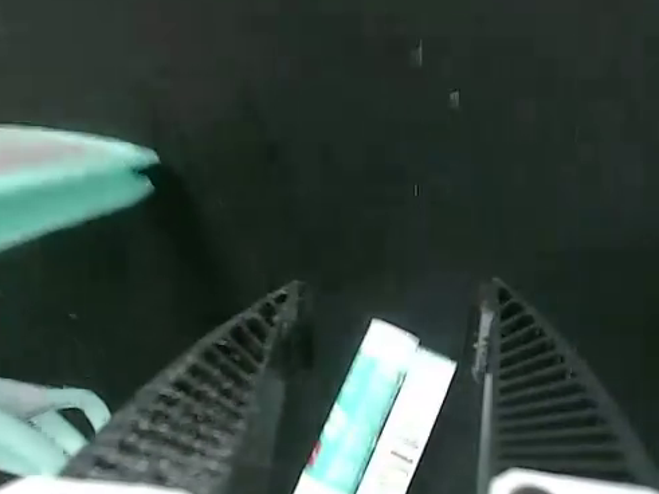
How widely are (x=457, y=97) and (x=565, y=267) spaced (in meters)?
0.086

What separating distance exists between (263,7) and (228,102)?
52 millimetres

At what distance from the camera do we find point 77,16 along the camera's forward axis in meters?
0.296

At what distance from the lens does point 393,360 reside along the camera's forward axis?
23.5 cm

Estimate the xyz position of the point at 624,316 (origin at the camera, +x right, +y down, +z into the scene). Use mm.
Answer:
(113, 27, 232)

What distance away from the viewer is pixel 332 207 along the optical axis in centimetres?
25.5

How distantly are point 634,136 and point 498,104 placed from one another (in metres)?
0.057

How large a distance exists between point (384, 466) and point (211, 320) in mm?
88

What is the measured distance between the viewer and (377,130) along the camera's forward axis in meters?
0.262

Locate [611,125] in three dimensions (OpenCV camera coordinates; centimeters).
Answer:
(11.8, -5.1, 25.1)

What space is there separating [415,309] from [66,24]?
0.214 m

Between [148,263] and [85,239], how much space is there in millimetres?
31

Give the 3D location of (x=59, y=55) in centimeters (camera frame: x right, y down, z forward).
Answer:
(-12.7, -9.0, 29.1)

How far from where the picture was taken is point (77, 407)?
25.0 centimetres

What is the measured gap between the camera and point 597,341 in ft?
0.757

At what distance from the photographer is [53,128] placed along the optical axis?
280 millimetres

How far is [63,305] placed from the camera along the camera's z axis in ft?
0.858

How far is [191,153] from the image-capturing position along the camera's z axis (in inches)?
10.60
